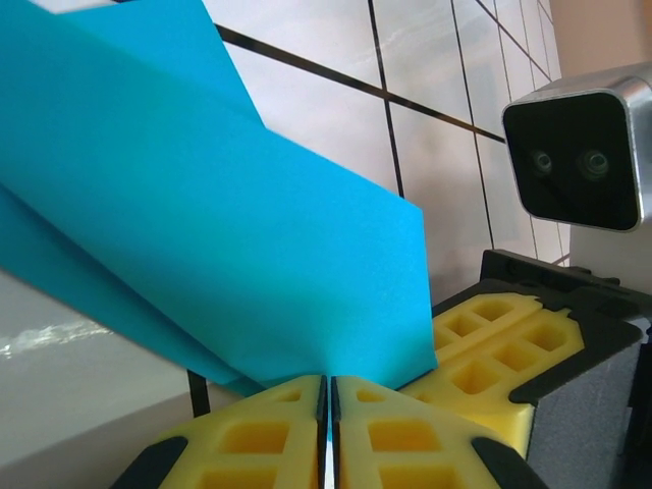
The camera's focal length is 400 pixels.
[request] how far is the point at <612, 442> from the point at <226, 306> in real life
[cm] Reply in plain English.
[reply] The straight-line distance between the point at <226, 306> and the point at <612, 442> is 10.2 cm.
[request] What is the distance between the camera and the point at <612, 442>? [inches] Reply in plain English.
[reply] Measured from the camera, the point at <612, 442> is 4.0 in away.
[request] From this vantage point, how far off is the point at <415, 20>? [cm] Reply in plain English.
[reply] The estimated depth of the point at <415, 20> from the camera is 19.3 cm.
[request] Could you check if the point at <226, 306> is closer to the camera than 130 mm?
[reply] yes
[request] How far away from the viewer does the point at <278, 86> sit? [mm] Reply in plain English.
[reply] The z-distance from the camera to the point at <278, 86> is 115 mm.
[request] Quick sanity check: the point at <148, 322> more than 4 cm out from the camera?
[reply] yes
